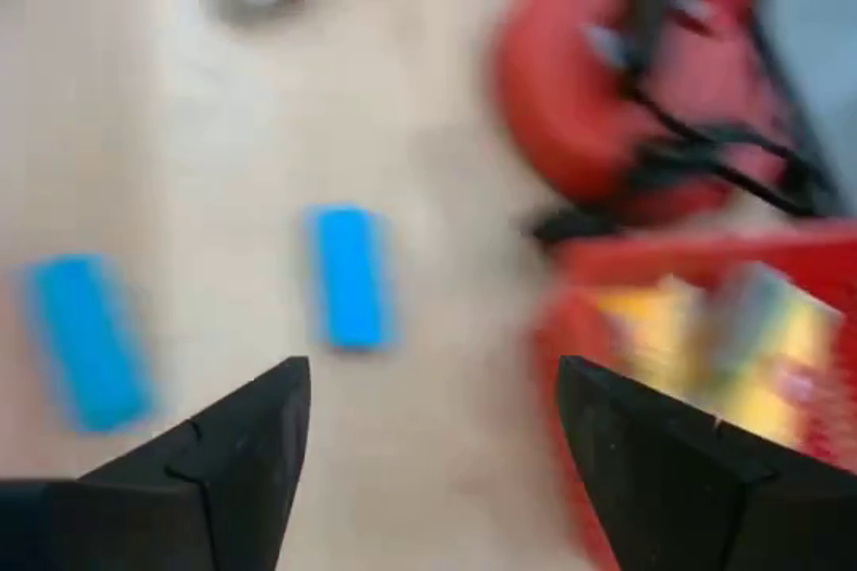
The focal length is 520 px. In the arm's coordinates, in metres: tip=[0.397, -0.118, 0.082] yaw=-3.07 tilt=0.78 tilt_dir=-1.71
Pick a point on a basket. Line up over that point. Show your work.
Basket: at (830, 254)
Going straight down, the gripper lands at: (367, 425)
Gap right in the picture ≈ 0.166 m
Gap up in the picture ≈ 0.061 m
Picture right, in the arm's axes = (cos(yaw), sin(yaw)) = (cos(-3.07), sin(-3.07)) = (-0.997, -0.072)
Picture up, in the arm's axes = (-sin(yaw), cos(yaw)) = (0.072, -0.997)
Move = gap right × picture right + gap up × picture up = 0.166 × (-0.997, -0.072) + 0.061 × (0.072, -0.997) = (-0.161, -0.073) m
Target = tip + move = (0.397, -0.118) + (-0.161, -0.073) = (0.236, -0.191) m
Length of the move = √((-0.161)² + (-0.073)²) = 0.177 m
Lined up before the move (within 0.02 m)? 0.177 ≥ 0.02, so no
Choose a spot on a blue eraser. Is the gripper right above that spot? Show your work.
Blue eraser: at (92, 348)
Going straight down, the gripper lands at: (367, 425)
Gap right in the picture ≈ -0.090 m
Gap up in the picture ≈ 0.019 m
Picture right, in the arm's axes = (cos(yaw), sin(yaw)) = (cos(-3.07), sin(-3.07)) = (-0.997, -0.072)
Picture up, in the arm's axes = (-sin(yaw), cos(yaw)) = (0.072, -0.997)
Move = gap right × picture right + gap up × picture up = -0.090 × (-0.997, -0.072) + 0.019 × (0.072, -0.997) = (0.091, -0.012) m
Target = tip + move = (0.397, -0.118) + (0.091, -0.012) = (0.488, -0.130) m
Length of the move = √(0.091² + (-0.012)²) = 0.092 m
Lined up (within 0.02 m)? 0.092 ≥ 0.02, so no
